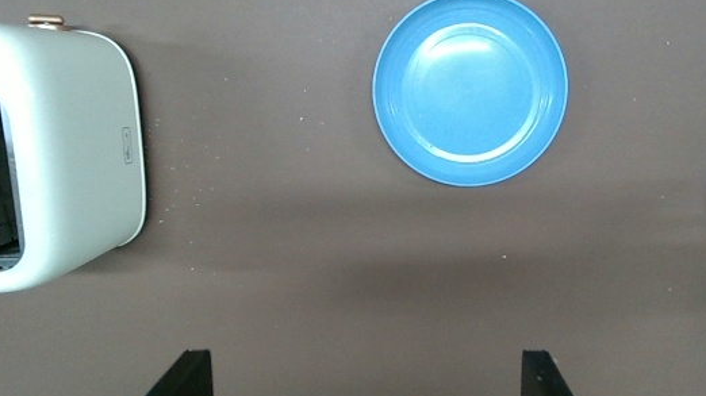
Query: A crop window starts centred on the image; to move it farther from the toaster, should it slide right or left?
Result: right
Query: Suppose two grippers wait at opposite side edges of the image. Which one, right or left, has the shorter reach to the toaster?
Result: left
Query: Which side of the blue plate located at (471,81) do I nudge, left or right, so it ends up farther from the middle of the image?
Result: left
